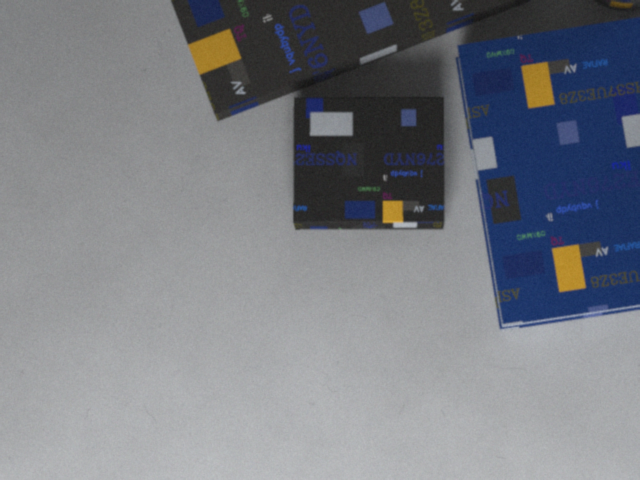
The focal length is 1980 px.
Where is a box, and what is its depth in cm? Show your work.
Location: (368, 163)
Edge pixels: (293, 163), (443, 163)
Apparent size = 443 - 293 = 150 px
Actual size ~ 8.9 cm
Depth = focal length * actual size / apparent size = 1980 * 8.9 / 150 = 117.5 cm
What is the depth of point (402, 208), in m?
1.173
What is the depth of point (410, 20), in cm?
119.7
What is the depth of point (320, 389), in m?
1.189
